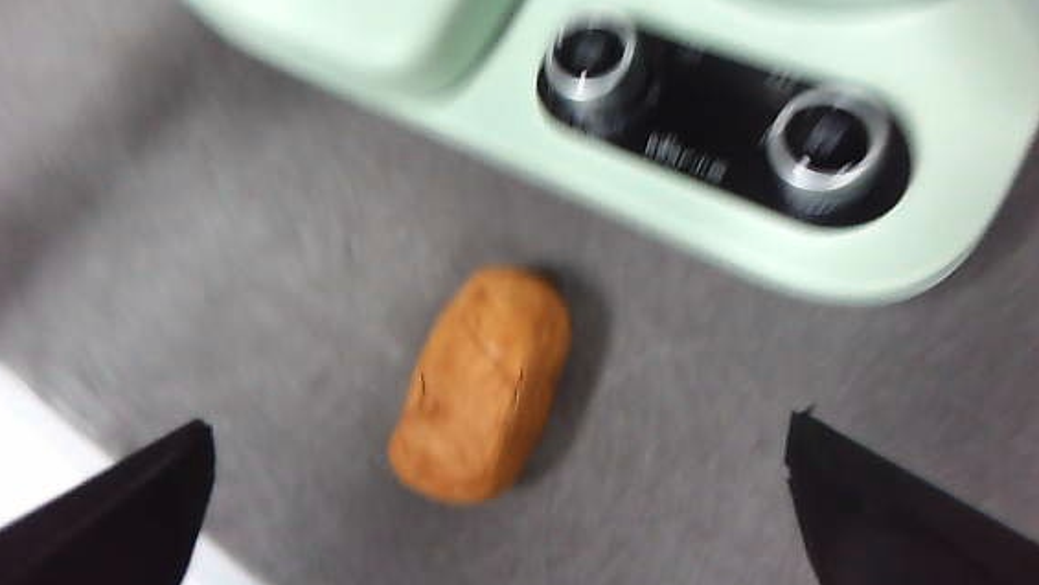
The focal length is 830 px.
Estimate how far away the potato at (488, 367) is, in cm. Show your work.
Actual size: about 9.0 cm
Opposite edges: (444, 500), (521, 270)
Size in pixels = sqrt((521 - 444)^2 + (500 - 270)^2) = 243 px
Depth = focal length * actual size / size in pixels = 830 * 9.0 / 243 = 30.7 cm
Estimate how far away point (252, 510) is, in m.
0.365
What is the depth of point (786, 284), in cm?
27.4
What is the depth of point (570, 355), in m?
0.338
